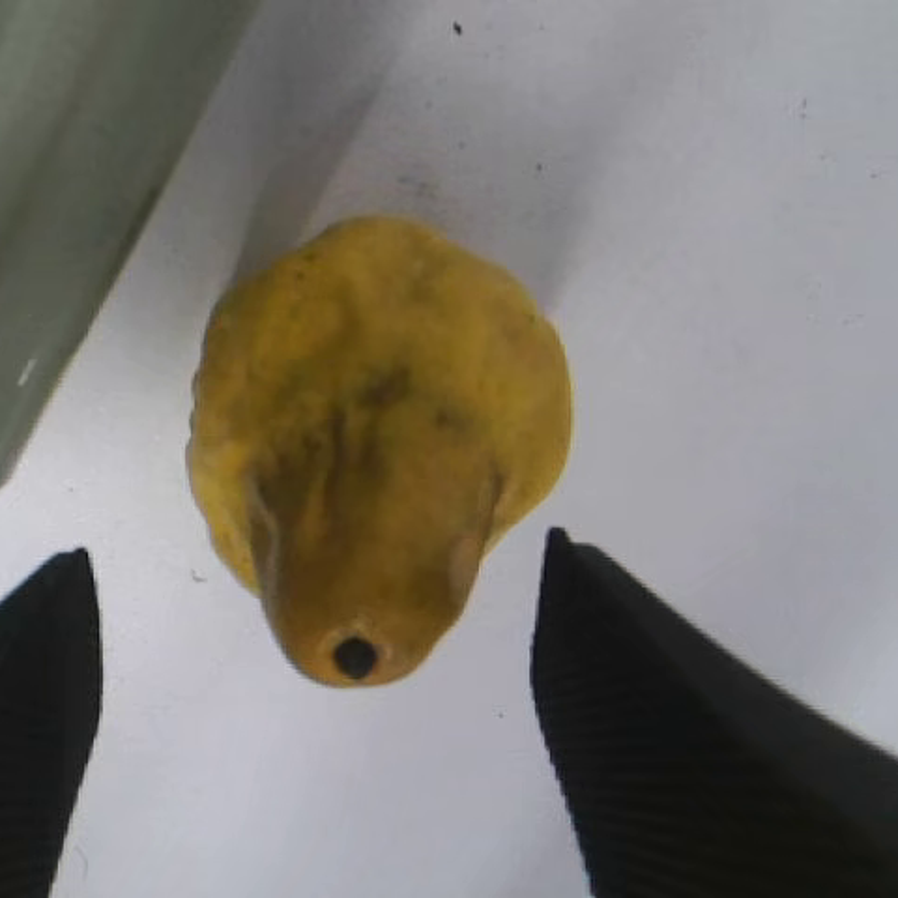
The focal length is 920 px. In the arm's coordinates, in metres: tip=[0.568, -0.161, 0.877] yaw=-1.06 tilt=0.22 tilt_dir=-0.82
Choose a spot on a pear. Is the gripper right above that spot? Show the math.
Pear: at (375, 429)
Going straight down, the gripper lands at: (322, 607)
Offset right in the image ≈ 0.012 m
Offset up in the image ≈ 0.017 m
Image right, in the arm's axes = (cos(yaw), sin(yaw)) = (cos(-1.06), sin(-1.06)) = (0.489, -0.872)
Image up, in the arm's axes = (-sin(yaw), cos(yaw)) = (0.872, 0.489)
Move = offset right * image right + offset up * image up = 0.012 * (0.489, -0.872) + 0.017 * (0.872, 0.489) = (0.021, -0.002) m
Target = tip + move = (0.568, -0.161) + (0.021, -0.002) = (0.589, -0.163) m
Length of the move = sqrt(0.021^2 + (-0.002)^2) = 0.021 m
Lined up (within 0.02 m)? 0.021 >= 0.02, so no
